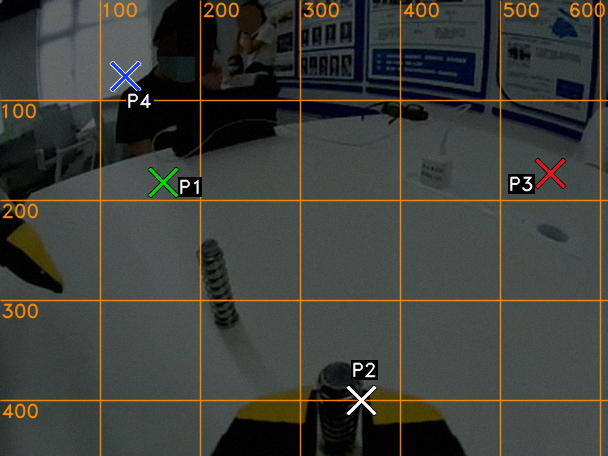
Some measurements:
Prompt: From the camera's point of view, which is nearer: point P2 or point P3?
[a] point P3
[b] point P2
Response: b

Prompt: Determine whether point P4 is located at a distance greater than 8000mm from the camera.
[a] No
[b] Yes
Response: a

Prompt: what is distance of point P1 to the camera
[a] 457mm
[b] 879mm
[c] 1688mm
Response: a

